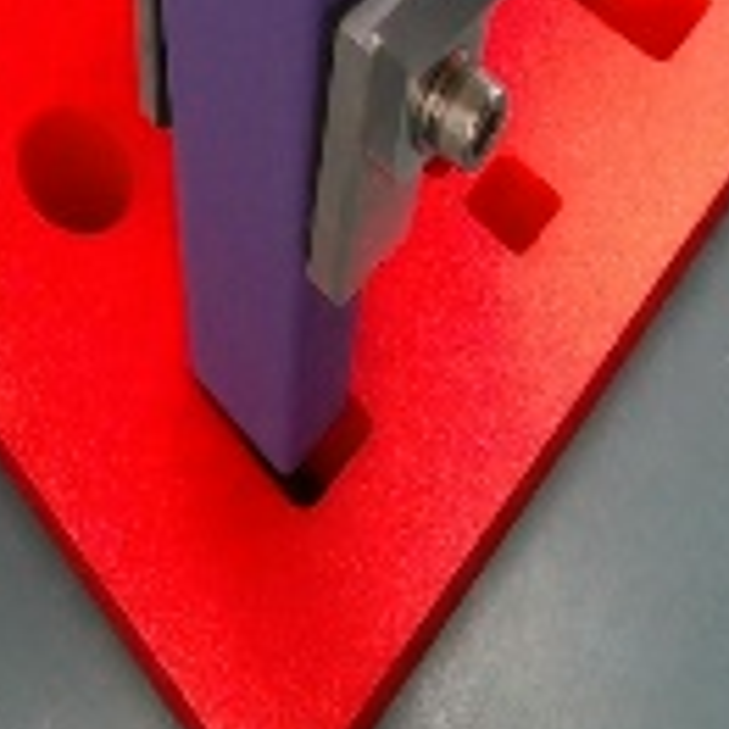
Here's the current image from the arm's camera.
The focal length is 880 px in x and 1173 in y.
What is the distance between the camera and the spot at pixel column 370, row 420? 8 inches.
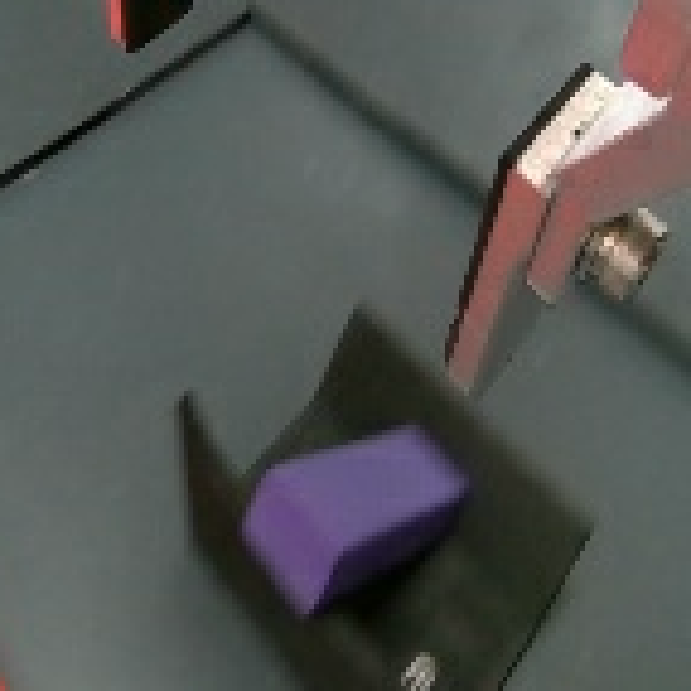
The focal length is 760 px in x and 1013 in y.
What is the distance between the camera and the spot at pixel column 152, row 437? 14 inches.
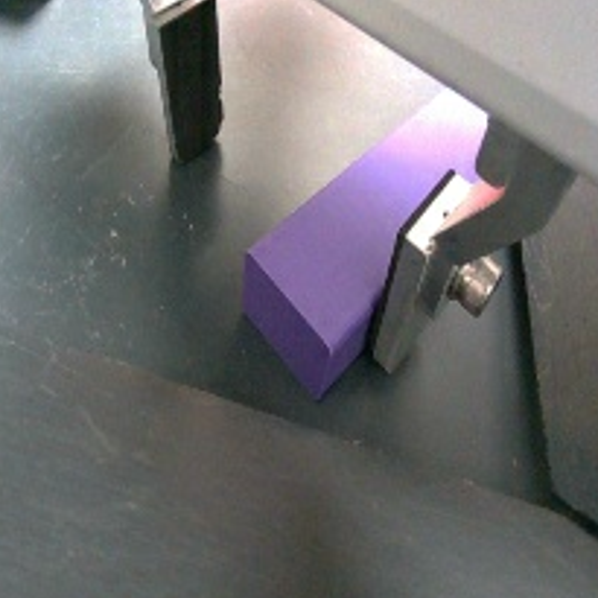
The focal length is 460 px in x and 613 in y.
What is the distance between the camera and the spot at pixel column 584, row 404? 5 inches.
